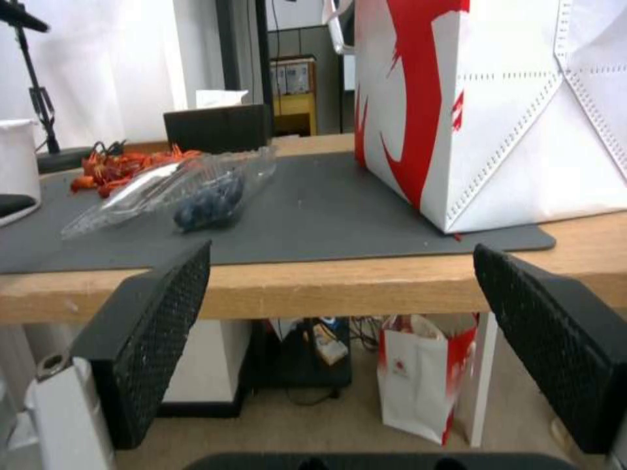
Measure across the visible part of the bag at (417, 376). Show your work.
Real size: about 26.2 cm
Edges: (376, 373), (461, 380)
Size in the image = sqrt((461 - 376)^2 + (380 - 373)^2) = 85 px
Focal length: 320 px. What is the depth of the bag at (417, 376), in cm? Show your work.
Distance = focal length * real size / size in the image = 320 * 26.2 / 85 = 98.6 cm
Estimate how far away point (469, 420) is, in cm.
101.0
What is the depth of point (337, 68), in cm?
257.3
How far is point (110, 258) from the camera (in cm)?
29.5
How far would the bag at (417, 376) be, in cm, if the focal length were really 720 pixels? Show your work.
Distance = focal length * real size / size in the image = 720 * 26.2 / 85 = 221.9 cm
